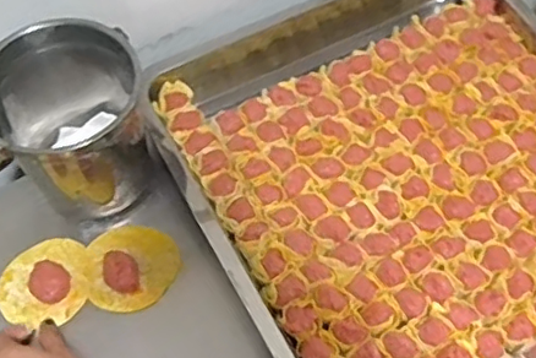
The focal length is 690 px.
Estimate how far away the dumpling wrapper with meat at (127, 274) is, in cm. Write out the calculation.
Opposite edges: (85, 268), (182, 268)
Physical span ≈ 8.5 cm
Apparent span = 182 - 85 = 97 px
Depth = focal length × physical span / apparent span = 690 × 8.5 / 97 = 60.5 cm
